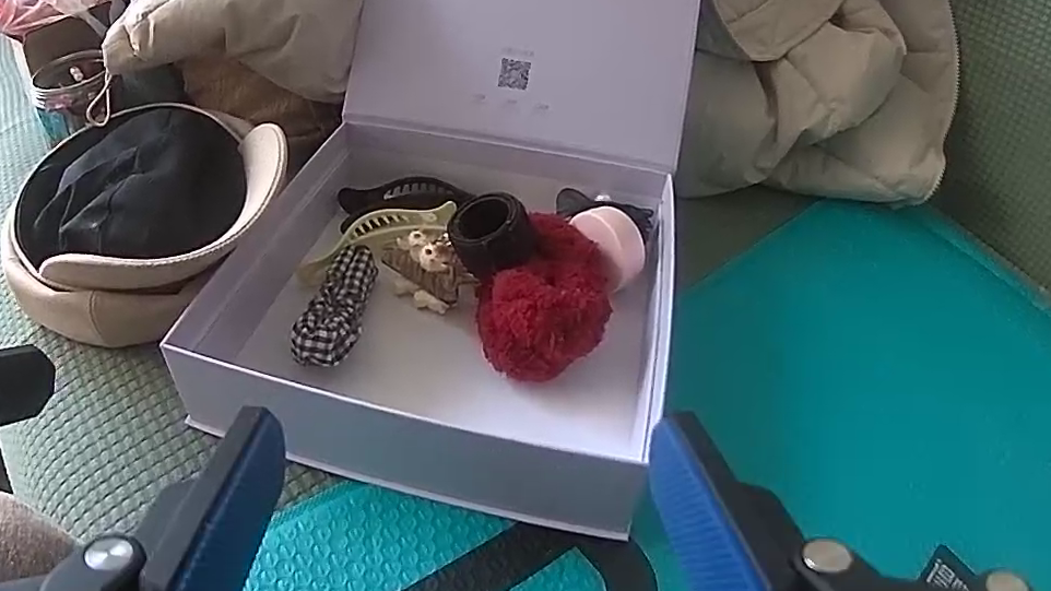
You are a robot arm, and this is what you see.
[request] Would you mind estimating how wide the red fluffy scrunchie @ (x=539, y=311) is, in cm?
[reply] Probably around 6.1 cm.
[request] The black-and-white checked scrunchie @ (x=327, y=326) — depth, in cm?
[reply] About 33.8 cm from the camera.
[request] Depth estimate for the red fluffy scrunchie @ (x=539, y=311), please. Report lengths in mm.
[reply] 318 mm from the camera.
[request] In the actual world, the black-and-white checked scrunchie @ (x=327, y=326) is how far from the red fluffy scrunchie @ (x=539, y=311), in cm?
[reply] That's roughly 10.8 cm.
